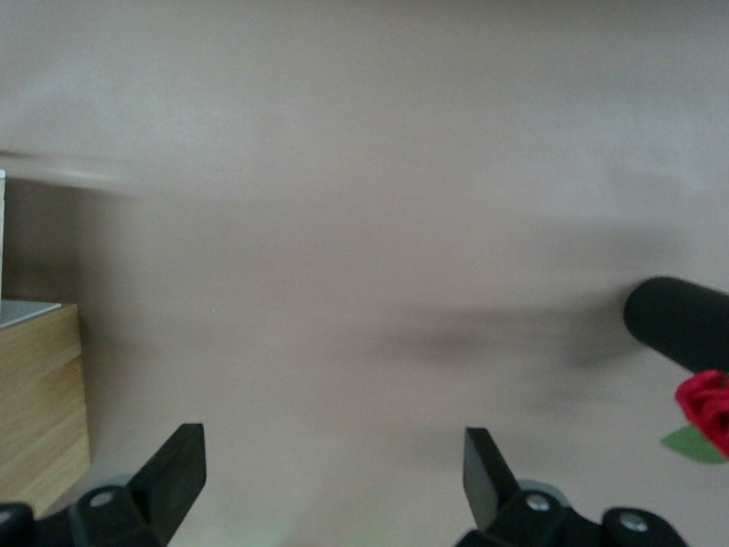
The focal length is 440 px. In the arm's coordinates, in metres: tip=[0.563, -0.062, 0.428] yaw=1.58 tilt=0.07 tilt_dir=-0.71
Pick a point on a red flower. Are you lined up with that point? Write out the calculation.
Red flower: pixel (706, 411)
Where the gripper would land: (371, 265)
Error right in the picture: about 0.232 m
Error up in the picture: about -0.054 m
Picture right, in the arm's axes = (cos(yaw), sin(yaw)) = (cos(1.58), sin(1.58)) = (-0.009, 1.000)
Picture up, in the arm's axes = (-sin(yaw), cos(yaw)) = (-1.000, -0.009)
Move = error right * picture right + error up * picture up = 0.232 * (-0.009, 1.000) + (-0.054) * (-1.000, -0.009) = (0.052, 0.232) m
Target = tip + move = (0.563, -0.062) + (0.052, 0.232) = (0.615, 0.170) m
Length of the move = sqrt(0.052^2 + 0.232^2) = 0.238 m
Lined up (within 0.02 m)? 0.238 >= 0.02, so no
